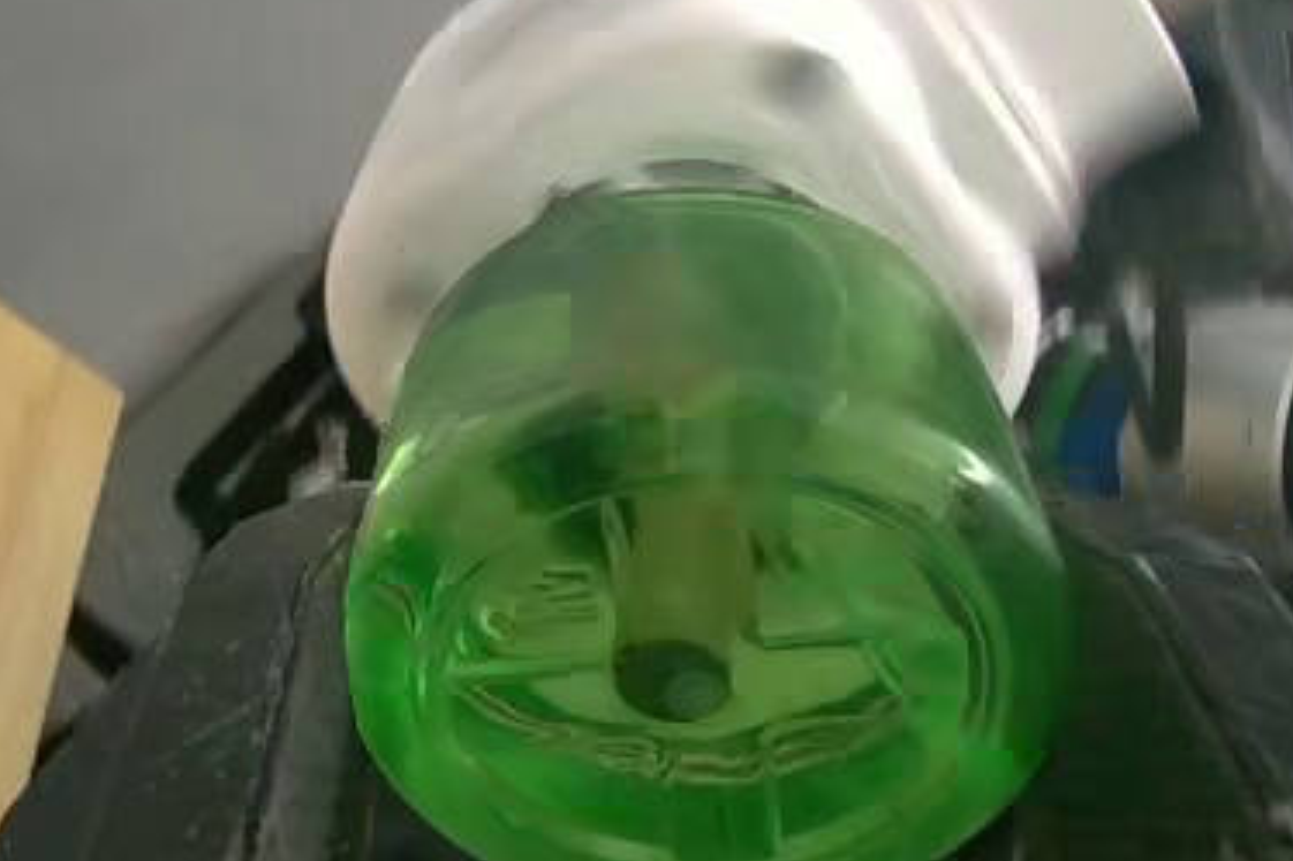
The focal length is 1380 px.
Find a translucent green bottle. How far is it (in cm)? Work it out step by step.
Pixel: (713, 624)
Endpoints: (357, 551), (1052, 551)
Size in the image = 1052 - 357 = 695 px
Real size ≈ 3.8 cm
Distance from the camera = focal length · real size / size in the image = 1380 · 3.8 / 695 = 7.5 cm
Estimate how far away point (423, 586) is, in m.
0.07
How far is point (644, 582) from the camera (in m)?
0.08
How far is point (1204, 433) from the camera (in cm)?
32.9
